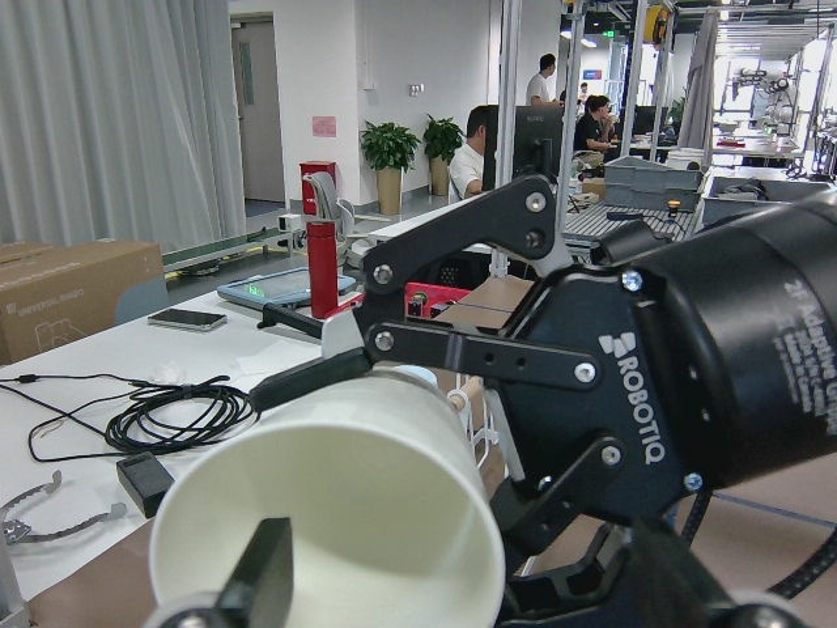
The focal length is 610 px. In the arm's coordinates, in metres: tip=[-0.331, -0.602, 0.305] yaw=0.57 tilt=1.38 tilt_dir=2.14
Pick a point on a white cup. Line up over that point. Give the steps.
White cup: at (368, 465)
Going straight down, the gripper lands at: (468, 534)
Offset right in the picture ≈ -0.028 m
Offset up in the picture ≈ 0.011 m
Picture right, in the arm's axes = (cos(yaw), sin(yaw)) = (cos(0.57), sin(0.57)) = (0.842, 0.540)
Picture up, in the arm's axes = (-sin(yaw), cos(yaw)) = (-0.540, 0.842)
Move = offset right * picture right + offset up * picture up = -0.028 * (0.842, 0.540) + 0.011 * (-0.540, 0.842) = (-0.030, -0.006) m
Goal = tip + move = (-0.331, -0.602) + (-0.030, -0.006) = (-0.361, -0.608) m
Length of the move = sqrt((-0.030)^2 + (-0.006)^2) = 0.031 m
Lined up already (within 0.02 m)? 0.031 >= 0.02, so no
